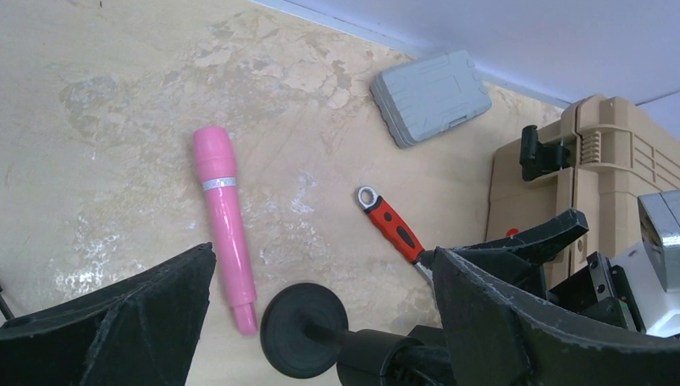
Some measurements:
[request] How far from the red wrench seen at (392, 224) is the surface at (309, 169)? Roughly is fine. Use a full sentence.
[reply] The surface at (309, 169) and the red wrench seen at (392, 224) sit about 14 cm from each other.
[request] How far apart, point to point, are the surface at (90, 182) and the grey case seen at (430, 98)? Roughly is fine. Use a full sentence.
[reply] From the surface at (90, 182) to the grey case seen at (430, 98) it is 45 cm.
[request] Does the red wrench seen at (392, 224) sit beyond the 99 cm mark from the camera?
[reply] no
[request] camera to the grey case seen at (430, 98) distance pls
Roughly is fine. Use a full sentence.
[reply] From the lens, the grey case seen at (430, 98) is about 55 cm away.
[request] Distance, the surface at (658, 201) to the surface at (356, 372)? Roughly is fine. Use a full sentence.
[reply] The real-world distance between the surface at (658, 201) and the surface at (356, 372) is approximately 19 cm.
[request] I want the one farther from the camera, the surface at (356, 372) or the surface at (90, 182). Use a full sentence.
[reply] Given the surface at (356, 372) and the surface at (90, 182), the farther one from the lens is the surface at (90, 182).
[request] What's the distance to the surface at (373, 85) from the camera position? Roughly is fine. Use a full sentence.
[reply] The surface at (373, 85) lies at roughly 54 cm from the camera.
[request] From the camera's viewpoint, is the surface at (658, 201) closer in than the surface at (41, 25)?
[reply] yes
